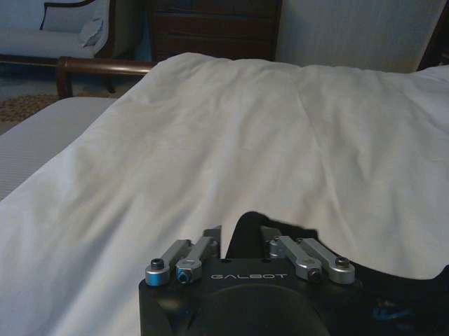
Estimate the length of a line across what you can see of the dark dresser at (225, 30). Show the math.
Real size ≈ 113.1 cm
Edges: (149, 30), (277, 30)
Size in pixels = 277 − 149 = 128 px
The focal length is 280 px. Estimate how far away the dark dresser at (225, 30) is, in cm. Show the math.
Distance from the camera = focal length × real size ÷ size in pixels = 280 × 113.1 ÷ 128 = 247.4 cm
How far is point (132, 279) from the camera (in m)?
0.304
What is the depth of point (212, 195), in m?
0.414
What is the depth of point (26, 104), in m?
2.224
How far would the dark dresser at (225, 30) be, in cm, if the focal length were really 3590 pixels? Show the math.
Distance from the camera = focal length × real size ÷ size in pixels = 3590 × 113.1 ÷ 128 = 3172.1 cm
